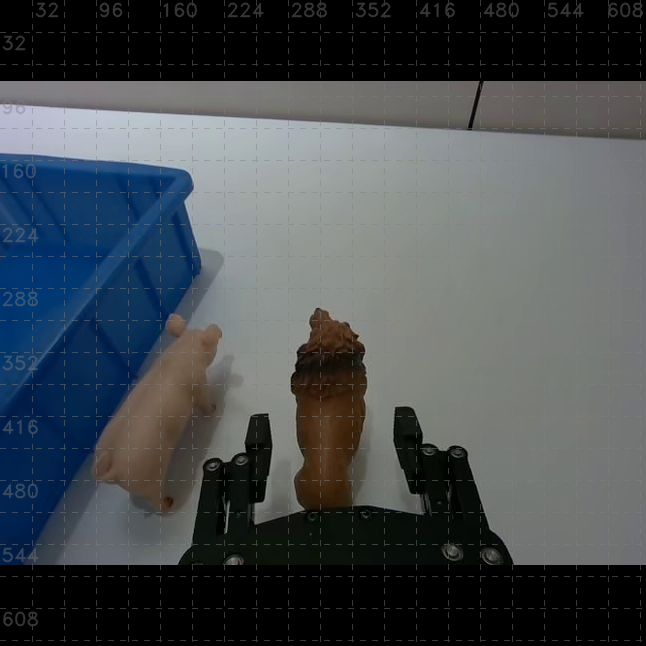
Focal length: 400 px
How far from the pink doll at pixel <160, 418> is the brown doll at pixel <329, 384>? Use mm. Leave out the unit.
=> 75
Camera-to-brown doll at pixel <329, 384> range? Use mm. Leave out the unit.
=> 162
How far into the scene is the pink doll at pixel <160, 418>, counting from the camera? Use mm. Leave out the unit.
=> 171
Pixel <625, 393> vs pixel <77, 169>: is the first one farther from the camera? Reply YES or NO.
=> NO
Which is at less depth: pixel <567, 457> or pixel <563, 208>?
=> pixel <567, 457>
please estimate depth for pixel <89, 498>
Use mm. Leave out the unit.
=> 194
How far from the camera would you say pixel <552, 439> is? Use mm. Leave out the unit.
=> 209
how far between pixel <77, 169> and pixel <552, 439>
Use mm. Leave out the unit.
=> 338
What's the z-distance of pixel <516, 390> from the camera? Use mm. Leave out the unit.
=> 231
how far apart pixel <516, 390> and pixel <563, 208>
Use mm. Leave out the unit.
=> 210
